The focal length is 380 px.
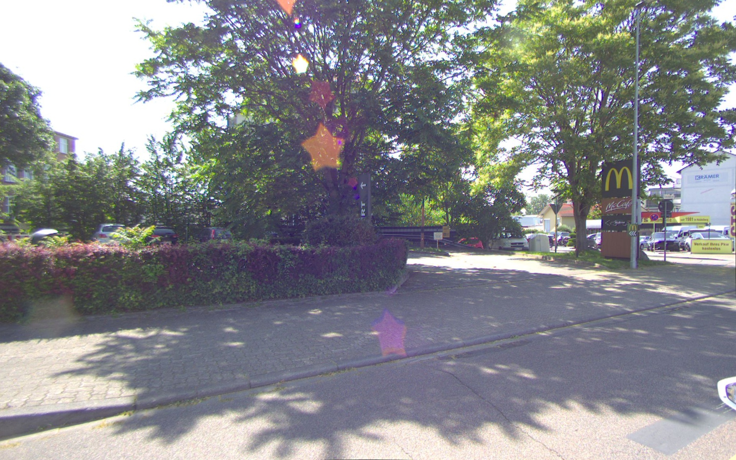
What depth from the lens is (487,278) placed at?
1101 centimetres

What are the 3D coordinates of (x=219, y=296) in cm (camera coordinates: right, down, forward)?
(-280, 112, 696)

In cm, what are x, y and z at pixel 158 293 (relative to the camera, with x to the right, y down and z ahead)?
(-362, 99, 643)

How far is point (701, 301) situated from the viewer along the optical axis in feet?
29.3

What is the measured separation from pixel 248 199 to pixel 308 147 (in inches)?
134

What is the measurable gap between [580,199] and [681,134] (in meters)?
5.00

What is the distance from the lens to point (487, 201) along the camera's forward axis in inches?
1172

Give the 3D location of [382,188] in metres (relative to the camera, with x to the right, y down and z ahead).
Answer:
(0.37, -1.35, 11.93)

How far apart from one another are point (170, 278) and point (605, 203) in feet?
59.0

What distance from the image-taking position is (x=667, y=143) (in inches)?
686

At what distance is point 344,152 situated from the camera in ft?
44.1

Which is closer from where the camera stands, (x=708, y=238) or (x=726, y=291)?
(x=726, y=291)

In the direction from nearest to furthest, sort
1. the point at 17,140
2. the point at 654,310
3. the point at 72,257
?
the point at 72,257 < the point at 654,310 < the point at 17,140

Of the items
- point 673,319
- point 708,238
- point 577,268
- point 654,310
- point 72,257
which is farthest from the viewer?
point 708,238

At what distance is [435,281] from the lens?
32.7 ft

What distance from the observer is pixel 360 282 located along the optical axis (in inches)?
335

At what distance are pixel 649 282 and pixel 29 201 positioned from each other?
35.0 meters

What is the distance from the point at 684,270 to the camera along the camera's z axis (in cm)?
1391

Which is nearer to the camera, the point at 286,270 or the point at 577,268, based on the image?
the point at 286,270

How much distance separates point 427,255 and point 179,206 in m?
17.8

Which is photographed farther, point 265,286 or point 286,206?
point 286,206

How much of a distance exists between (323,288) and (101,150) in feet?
87.0

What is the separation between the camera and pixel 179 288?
6562 mm
